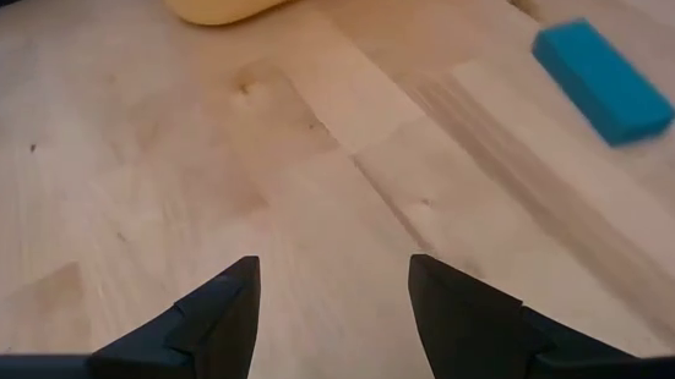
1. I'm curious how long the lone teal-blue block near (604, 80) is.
Around 73 mm.
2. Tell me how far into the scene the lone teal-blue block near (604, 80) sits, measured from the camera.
Around 179 mm.
